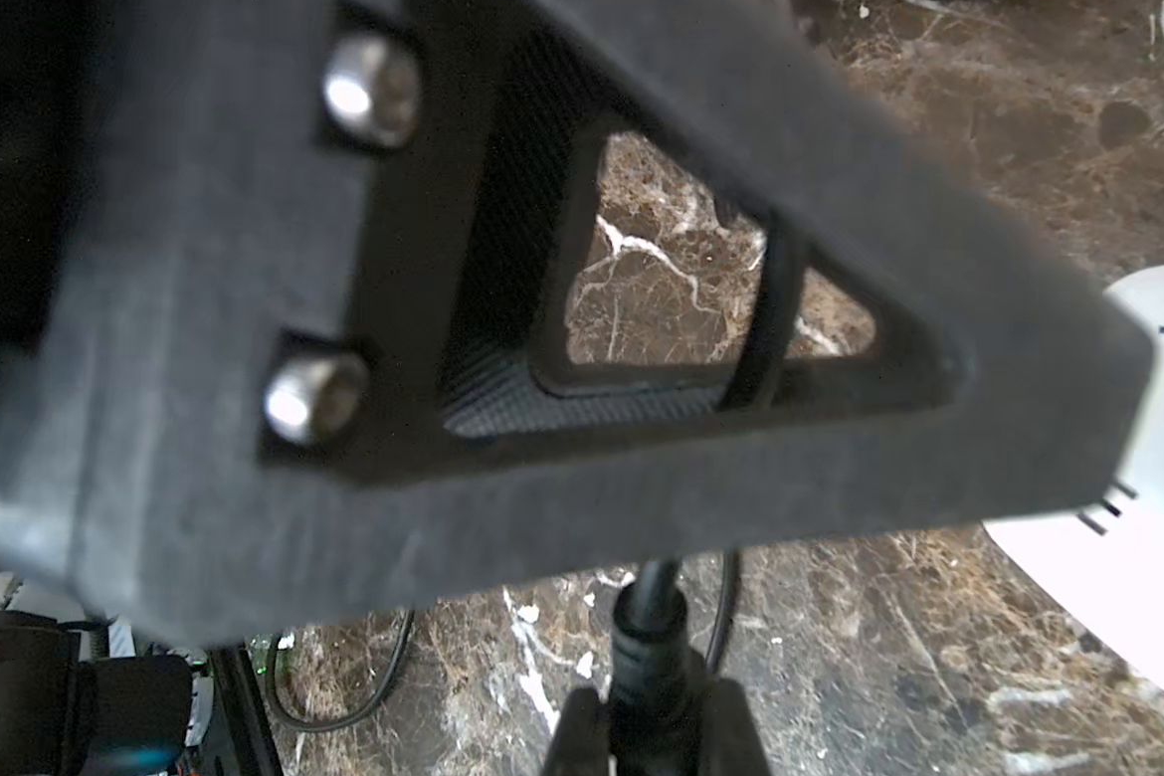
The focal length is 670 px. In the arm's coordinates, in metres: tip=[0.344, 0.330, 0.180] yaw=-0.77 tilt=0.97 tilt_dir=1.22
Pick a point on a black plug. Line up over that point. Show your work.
Black plug: at (648, 644)
Spot straight below the gripper: (905, 677)
Gap right in the image ≈ 0.007 m (measured in the arm's xy plane; from this camera angle, the point appears left of the landing spot)
Gap up in the image ≈ 0.010 m
Image right, in the arm's axes = (cos(yaw), sin(yaw)) = (cos(-0.77), sin(-0.77)) = (0.718, -0.696)
Image up, in the arm's axes = (-sin(yaw), cos(yaw)) = (0.696, 0.718)
Move = gap right × image right + gap up × image up = 0.007 × (0.718, -0.696) + 0.010 × (0.696, 0.718) = (0.012, 0.002) m
Goal = tip + move = (0.344, 0.330) + (0.012, 0.002) = (0.356, 0.332) m
Length of the move = √(0.012² + 0.002²) = 0.012 m
Lined up already (within 0.02 m)? 0.012 < 0.02, so yes
